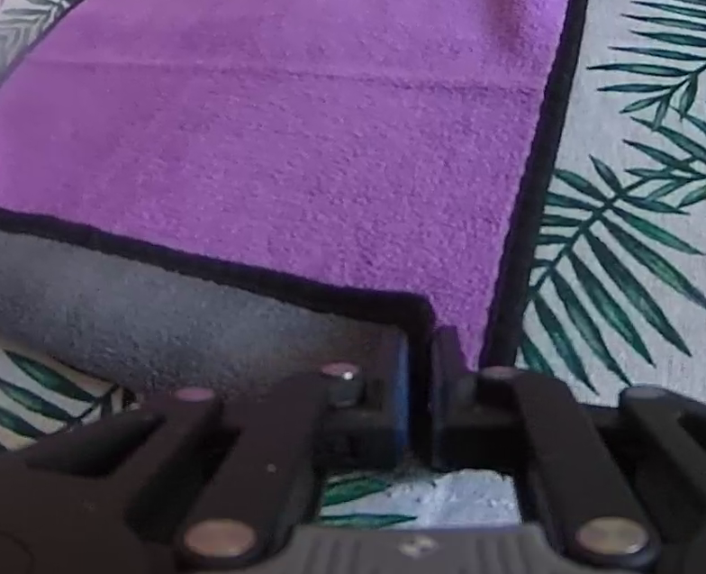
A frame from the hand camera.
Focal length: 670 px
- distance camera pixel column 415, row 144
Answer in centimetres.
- 21 cm.
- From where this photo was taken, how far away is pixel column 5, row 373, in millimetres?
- 204 mm.
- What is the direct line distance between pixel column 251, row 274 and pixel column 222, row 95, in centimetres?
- 10 cm.
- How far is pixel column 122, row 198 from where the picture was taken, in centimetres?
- 23 cm.
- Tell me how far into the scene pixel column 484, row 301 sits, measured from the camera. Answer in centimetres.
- 18 cm.
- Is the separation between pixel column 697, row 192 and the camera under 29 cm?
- Yes.
